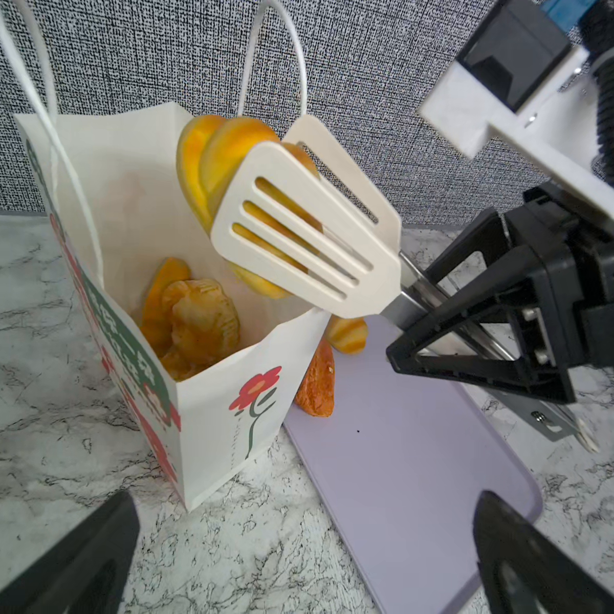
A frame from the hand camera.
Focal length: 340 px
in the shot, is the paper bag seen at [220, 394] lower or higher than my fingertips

higher

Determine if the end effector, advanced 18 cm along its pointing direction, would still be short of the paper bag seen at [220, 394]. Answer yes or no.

no

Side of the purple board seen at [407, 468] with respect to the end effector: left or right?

right

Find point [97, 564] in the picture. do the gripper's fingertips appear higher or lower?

higher

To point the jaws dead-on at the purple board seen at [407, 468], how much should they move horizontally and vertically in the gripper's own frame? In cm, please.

right 13.3 cm, down 26.1 cm

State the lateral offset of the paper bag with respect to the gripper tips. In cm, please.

left 4.1 cm

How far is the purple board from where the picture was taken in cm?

42.4 cm

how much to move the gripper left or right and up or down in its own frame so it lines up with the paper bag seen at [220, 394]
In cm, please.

left 4.1 cm, down 3.0 cm

